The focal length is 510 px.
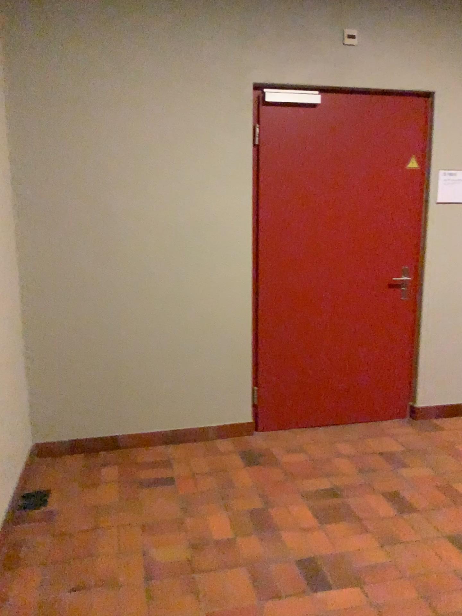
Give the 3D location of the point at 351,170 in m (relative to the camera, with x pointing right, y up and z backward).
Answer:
(0.77, 0.83, -3.25)

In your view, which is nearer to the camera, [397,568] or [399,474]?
[397,568]

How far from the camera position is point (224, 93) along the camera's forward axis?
9.72 feet

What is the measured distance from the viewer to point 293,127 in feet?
10.2

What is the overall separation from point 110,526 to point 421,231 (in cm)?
262

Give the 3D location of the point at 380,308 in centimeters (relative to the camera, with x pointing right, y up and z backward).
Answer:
(102, -5, -347)

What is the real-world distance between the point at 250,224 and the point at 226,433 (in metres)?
1.35

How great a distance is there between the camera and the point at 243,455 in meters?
3.06

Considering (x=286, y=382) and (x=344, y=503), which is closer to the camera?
(x=344, y=503)

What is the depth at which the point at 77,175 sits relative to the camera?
2.86 m

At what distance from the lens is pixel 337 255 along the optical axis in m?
3.33

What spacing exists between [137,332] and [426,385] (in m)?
2.07

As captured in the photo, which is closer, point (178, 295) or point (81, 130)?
point (81, 130)

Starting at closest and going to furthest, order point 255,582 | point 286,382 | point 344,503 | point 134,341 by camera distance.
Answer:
point 255,582
point 344,503
point 134,341
point 286,382

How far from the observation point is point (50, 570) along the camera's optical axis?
81.1 inches

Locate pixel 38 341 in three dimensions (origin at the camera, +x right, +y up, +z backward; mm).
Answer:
(-1112, -235, -2967)

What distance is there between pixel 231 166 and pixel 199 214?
1.12ft

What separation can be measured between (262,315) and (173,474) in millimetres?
1111

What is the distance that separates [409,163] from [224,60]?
1.36 m

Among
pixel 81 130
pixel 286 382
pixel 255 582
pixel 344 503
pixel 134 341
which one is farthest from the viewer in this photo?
pixel 286 382

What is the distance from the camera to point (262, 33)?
2.95 metres

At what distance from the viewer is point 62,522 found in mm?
2369

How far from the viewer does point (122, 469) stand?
9.38 feet
